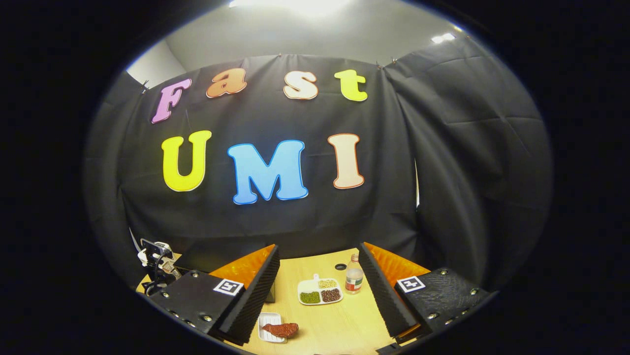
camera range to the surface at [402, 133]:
75.2 cm
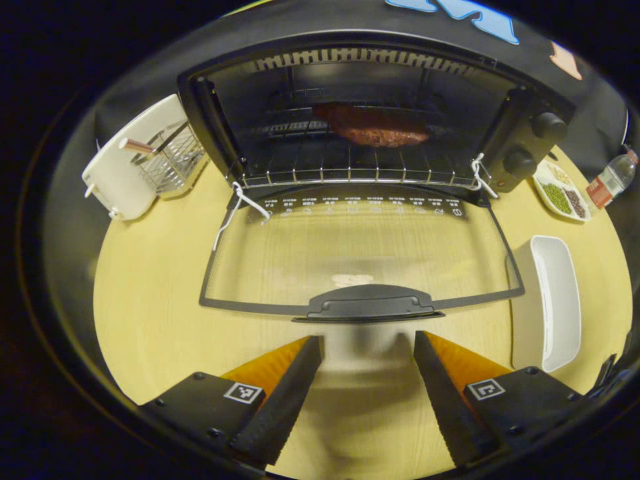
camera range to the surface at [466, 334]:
13.0 cm
